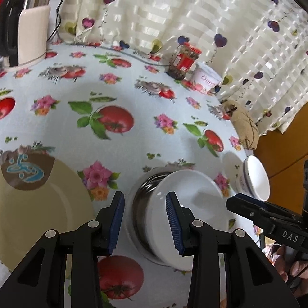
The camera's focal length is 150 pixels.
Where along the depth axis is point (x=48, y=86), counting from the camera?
~224 mm

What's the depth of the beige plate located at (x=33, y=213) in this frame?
~110 mm

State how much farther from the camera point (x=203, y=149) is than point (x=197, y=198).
~138 mm

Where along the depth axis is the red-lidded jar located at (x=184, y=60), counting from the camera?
~390 mm

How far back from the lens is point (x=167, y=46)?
~443 mm

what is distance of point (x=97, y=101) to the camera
~256 mm

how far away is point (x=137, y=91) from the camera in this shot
~323 mm

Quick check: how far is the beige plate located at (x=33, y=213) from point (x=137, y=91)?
~316 mm

